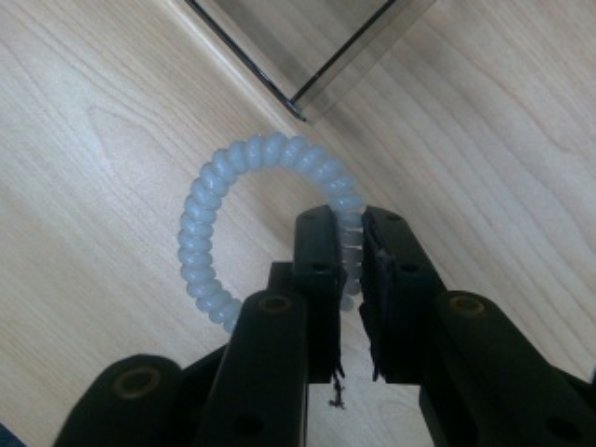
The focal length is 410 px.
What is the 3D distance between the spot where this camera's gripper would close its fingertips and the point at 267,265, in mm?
65

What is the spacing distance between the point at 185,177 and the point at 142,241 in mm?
32

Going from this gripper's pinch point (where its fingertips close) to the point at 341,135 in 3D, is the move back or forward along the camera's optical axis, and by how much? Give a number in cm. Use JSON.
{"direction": "forward", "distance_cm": 5.3}

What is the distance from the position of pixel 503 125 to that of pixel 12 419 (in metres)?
0.247

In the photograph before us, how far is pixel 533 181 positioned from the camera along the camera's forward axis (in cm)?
16.8

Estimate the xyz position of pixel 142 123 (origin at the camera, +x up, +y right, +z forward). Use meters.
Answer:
(0.040, -0.063, 0.164)

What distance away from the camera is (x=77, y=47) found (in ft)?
0.527

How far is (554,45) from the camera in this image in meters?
0.161

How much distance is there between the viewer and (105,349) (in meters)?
0.176

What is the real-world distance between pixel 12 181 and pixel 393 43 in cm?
16.5

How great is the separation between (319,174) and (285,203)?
69mm

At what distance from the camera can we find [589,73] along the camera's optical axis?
162 mm

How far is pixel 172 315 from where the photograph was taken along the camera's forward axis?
6.86 inches

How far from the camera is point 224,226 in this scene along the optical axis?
17.0 centimetres

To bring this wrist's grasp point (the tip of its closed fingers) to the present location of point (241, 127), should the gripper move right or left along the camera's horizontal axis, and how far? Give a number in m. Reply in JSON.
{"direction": "left", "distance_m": 0.034}

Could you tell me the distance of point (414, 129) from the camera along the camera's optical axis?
16.5cm

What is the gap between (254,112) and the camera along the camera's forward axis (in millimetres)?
164

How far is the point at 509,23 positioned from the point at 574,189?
0.074 m

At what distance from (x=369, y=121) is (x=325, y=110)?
19mm

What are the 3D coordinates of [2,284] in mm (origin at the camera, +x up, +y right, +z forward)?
(-26, -124, 172)

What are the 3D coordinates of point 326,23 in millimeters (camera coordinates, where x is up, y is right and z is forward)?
(80, 12, 160)

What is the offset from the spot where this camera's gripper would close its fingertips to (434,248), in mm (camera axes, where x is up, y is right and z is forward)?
(-4, 47, 59)
